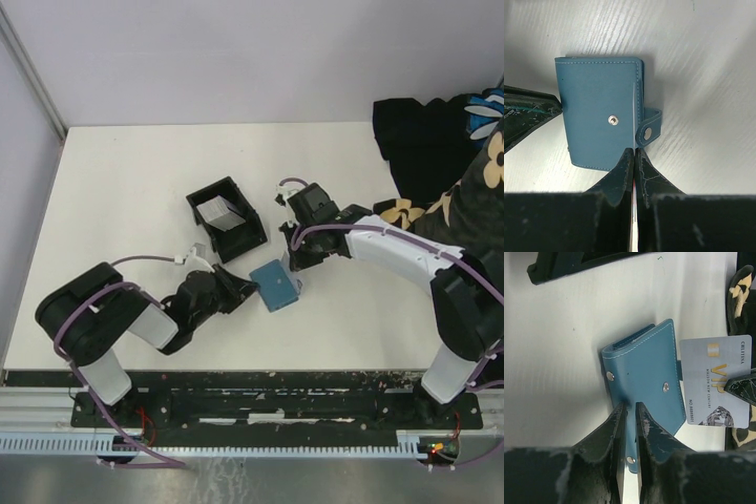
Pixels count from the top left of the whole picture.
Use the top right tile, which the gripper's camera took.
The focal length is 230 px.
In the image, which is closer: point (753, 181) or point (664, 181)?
point (664, 181)

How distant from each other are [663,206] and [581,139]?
18.2cm

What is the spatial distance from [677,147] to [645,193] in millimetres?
138

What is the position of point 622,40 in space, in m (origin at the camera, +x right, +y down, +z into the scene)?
(-0.006, -0.069, 0.185)

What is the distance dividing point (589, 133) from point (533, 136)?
80 mm

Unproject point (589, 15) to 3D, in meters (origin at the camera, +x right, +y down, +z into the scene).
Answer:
(-0.033, -0.089, 0.184)

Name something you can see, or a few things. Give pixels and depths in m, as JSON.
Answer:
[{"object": "card holder", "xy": [593, 113], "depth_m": 0.194}]

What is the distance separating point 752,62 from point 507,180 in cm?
29.2

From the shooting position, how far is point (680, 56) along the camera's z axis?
17.9cm

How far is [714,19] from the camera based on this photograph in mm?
164

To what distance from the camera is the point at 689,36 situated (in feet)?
0.564

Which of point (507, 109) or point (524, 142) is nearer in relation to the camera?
point (507, 109)

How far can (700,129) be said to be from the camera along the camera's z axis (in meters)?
0.198

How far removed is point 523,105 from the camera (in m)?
0.181

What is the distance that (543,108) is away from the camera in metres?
0.190

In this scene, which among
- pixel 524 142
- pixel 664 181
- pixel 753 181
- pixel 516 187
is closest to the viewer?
pixel 664 181

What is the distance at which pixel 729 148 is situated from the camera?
198 mm

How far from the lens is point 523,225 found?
32 mm
